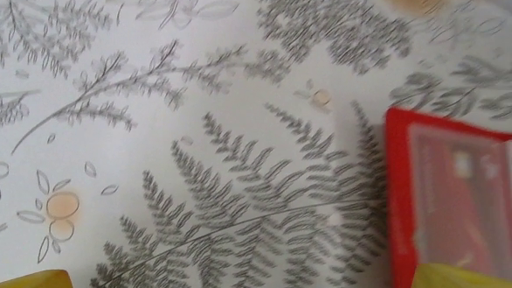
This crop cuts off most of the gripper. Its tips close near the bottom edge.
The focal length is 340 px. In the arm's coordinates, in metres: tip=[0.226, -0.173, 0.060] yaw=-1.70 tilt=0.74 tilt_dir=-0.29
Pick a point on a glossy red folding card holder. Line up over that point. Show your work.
Glossy red folding card holder: pixel (448, 166)
Spot straight below the gripper: (224, 275)
Error right in the image ≈ 0.093 m
Error up in the image ≈ 0.042 m
Image right, in the arm's axes = (cos(yaw), sin(yaw)) = (cos(-1.70), sin(-1.70)) = (-0.129, -0.992)
Image up, in the arm's axes = (-sin(yaw), cos(yaw)) = (0.992, -0.129)
Move = error right × image right + error up × image up = 0.093 × (-0.129, -0.992) + 0.042 × (0.992, -0.129) = (0.030, -0.098) m
Goal = tip + move = (0.226, -0.173) + (0.030, -0.098) = (0.256, -0.271) m
Distance to move = √(0.030² + (-0.098)²) = 0.102 m
Lined up already (within 0.02 m)? 0.102 ≥ 0.02, so no
